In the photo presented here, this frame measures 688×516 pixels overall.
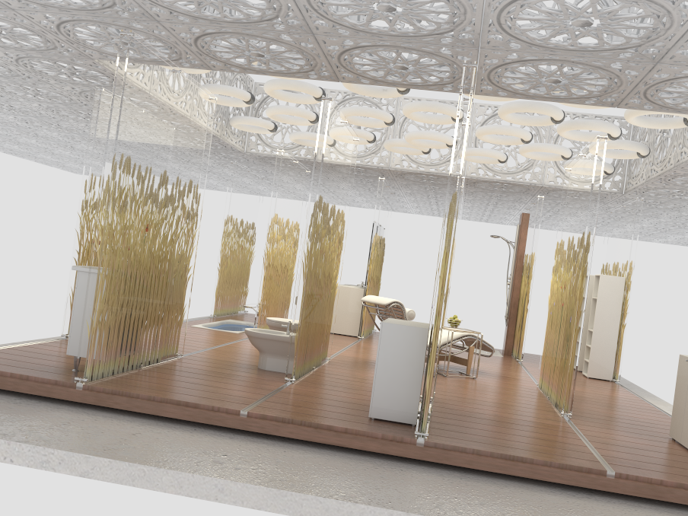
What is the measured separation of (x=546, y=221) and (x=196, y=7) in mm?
12363

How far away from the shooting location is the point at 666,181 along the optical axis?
890cm

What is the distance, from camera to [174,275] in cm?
627

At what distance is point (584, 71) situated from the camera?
16.6 feet

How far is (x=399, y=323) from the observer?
5127 millimetres

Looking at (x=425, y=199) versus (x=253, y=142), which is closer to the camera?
(x=253, y=142)

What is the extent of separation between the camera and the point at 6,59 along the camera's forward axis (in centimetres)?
719

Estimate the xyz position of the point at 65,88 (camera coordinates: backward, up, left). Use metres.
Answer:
(-8.22, 2.03, 3.35)

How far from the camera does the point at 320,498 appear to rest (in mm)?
3663

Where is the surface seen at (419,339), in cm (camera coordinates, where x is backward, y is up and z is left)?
(-494, -60, -56)

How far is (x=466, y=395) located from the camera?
6.62 meters

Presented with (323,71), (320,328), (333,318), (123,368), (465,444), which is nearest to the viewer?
(465,444)

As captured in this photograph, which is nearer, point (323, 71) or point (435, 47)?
point (435, 47)

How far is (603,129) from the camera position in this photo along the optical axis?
7530 millimetres

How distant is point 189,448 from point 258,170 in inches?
381

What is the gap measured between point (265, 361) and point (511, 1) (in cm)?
405

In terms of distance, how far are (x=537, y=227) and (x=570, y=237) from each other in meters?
3.74

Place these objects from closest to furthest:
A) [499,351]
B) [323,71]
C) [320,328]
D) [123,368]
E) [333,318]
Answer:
[123,368], [323,71], [320,328], [333,318], [499,351]

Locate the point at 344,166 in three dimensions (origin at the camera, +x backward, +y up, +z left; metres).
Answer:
(-7.15, 0.97, -0.01)

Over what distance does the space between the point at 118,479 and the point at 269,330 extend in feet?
10.3

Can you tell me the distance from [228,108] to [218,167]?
3381 millimetres

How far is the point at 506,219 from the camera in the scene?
16498 millimetres

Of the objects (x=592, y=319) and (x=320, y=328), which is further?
(x=592, y=319)
